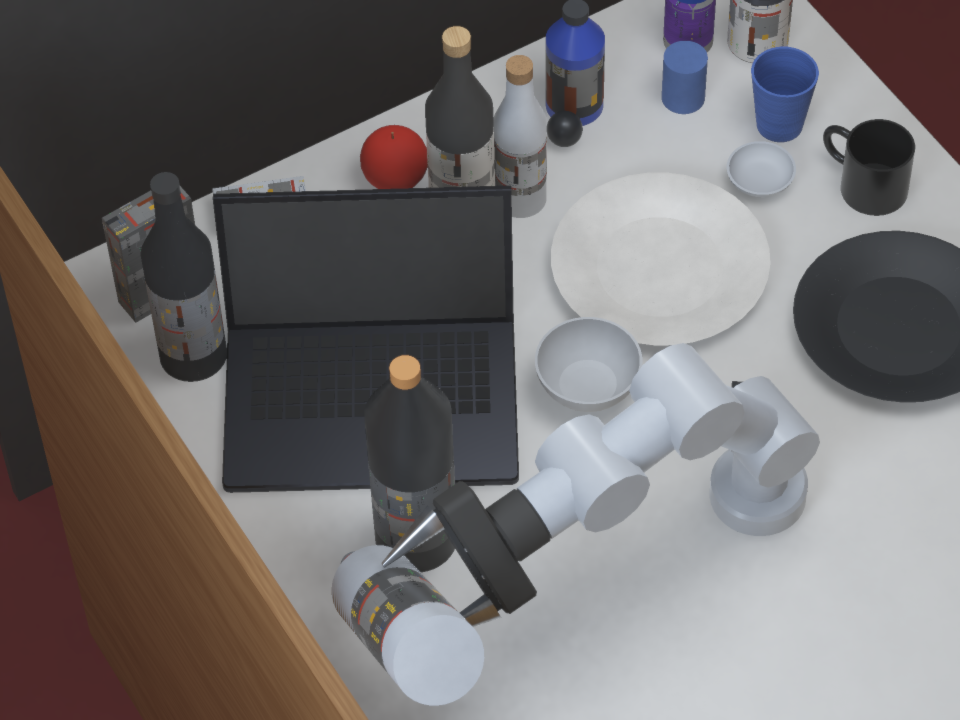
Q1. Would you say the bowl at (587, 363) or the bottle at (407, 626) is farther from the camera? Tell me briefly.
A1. I think the bowl.

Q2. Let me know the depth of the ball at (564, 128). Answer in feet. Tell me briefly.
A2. I'd estimate 11.1 ft.

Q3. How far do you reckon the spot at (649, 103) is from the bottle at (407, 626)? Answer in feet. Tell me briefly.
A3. 3.2 ft

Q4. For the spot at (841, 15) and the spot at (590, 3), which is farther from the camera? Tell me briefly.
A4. That's the spot at (841, 15).

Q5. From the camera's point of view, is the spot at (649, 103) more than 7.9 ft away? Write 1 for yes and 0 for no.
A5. 1

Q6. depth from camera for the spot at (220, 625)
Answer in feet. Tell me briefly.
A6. The camera is 10.0 ft from the spot at (220, 625).

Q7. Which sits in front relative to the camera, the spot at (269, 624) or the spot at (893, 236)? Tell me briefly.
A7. The nearer one is the spot at (269, 624).

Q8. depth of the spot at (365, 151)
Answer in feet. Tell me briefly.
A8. I'd say 10.9 ft.

